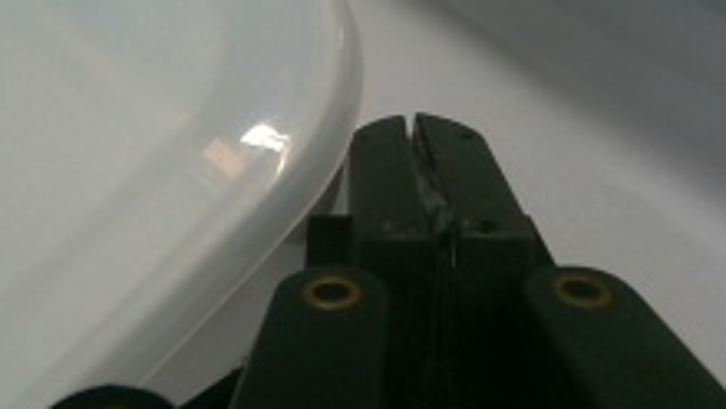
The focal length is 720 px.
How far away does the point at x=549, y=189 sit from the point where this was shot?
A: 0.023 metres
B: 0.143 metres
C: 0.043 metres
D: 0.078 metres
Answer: B
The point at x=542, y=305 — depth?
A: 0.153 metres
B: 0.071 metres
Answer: B
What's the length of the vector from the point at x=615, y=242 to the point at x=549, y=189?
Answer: 0.016 metres
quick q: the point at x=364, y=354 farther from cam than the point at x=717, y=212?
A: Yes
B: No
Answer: B
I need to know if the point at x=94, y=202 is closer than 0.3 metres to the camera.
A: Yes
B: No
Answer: A
